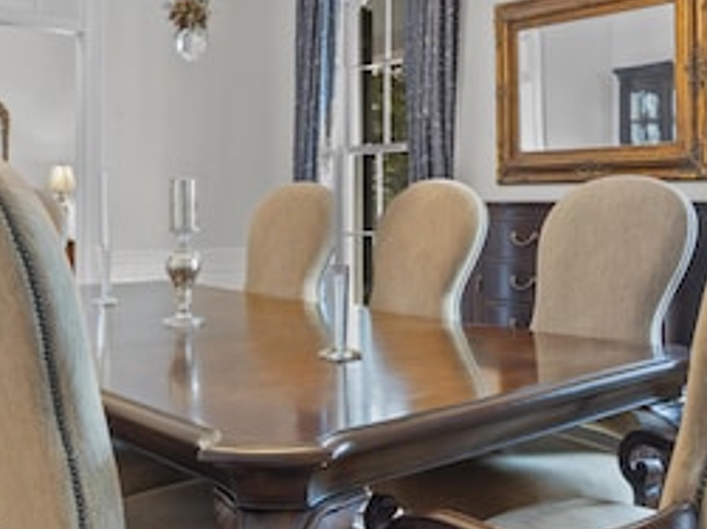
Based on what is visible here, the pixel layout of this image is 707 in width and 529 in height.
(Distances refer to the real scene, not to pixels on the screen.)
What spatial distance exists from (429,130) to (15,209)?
3.53m

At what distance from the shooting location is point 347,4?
17.5 ft

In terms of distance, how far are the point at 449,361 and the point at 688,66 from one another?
2.18 metres

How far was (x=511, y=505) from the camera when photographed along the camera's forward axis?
69.2 inches

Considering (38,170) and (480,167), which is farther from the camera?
(38,170)

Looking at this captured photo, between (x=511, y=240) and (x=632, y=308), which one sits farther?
(x=511, y=240)

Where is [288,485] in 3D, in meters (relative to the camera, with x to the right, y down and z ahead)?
(-0.08, 0.28, 1.21)

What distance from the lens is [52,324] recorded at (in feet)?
3.76

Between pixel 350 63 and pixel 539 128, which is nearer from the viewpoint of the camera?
pixel 539 128

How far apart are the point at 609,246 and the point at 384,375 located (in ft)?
2.66

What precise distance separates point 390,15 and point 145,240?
196cm

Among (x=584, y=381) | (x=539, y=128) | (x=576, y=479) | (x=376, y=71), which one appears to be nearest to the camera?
(x=584, y=381)

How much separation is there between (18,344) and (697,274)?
2.53 m

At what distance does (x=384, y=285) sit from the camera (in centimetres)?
282

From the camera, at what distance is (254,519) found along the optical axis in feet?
4.08

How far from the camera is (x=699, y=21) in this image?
131 inches

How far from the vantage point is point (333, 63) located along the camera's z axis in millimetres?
5231

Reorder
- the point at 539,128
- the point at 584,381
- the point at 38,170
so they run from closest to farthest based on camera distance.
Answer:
the point at 584,381
the point at 539,128
the point at 38,170

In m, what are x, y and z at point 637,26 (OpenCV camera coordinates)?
(1.18, -0.99, 3.59)

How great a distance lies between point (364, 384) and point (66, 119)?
8532mm

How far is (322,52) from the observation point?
17.1 ft

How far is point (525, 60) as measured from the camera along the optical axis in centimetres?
409

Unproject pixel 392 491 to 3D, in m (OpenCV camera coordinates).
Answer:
(0.09, 0.47, 1.93)
